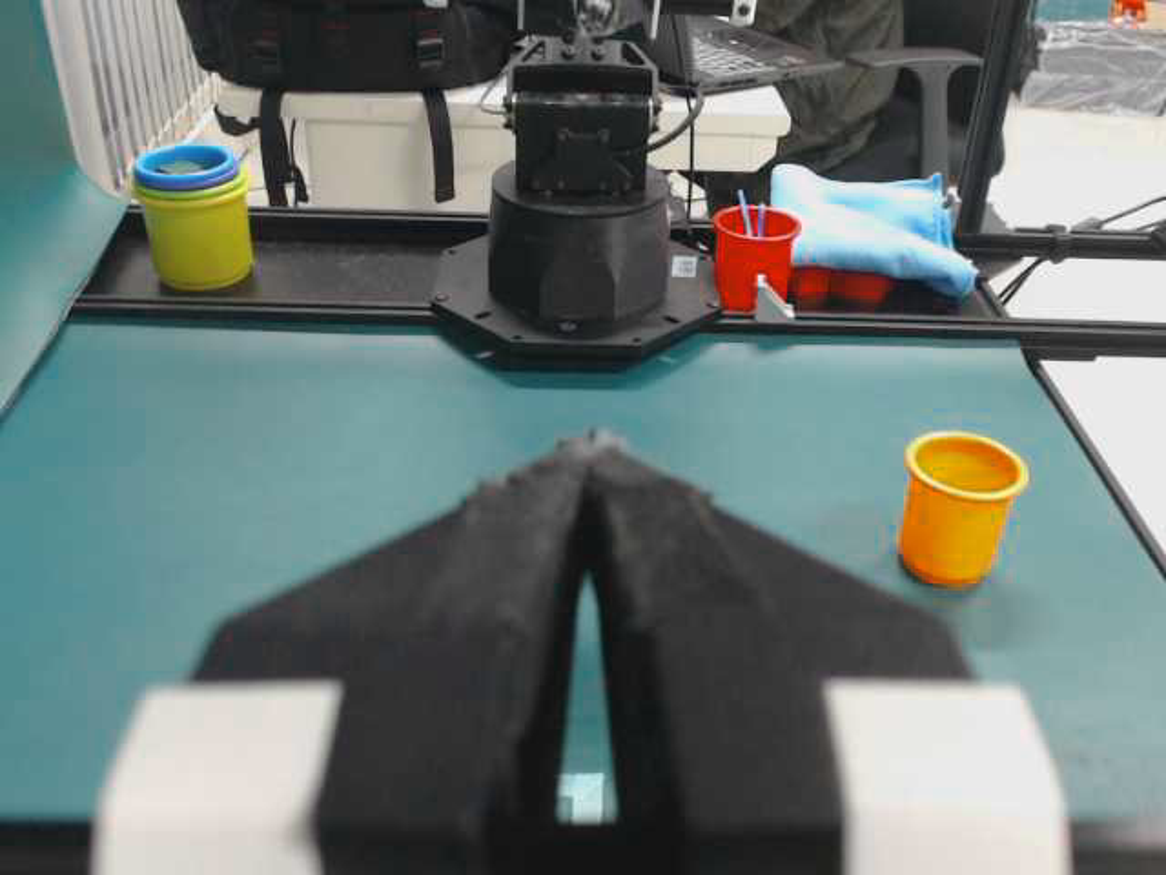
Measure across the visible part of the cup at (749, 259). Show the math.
Physical size ≈ 5.3 cm
Endpoints: (716, 259), (791, 259)
Size in the image = 791 − 716 = 75 px
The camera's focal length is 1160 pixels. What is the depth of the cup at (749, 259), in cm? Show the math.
Depth = focal length × physical size ÷ size in the image = 1160 × 5.3 ÷ 75 = 82.0 cm
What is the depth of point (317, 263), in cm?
92.5
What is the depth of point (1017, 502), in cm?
66.4
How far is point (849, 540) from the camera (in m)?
0.149
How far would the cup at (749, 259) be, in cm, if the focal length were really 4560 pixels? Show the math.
Depth = focal length × physical size ÷ size in the image = 4560 × 5.3 ÷ 75 = 322.2 cm
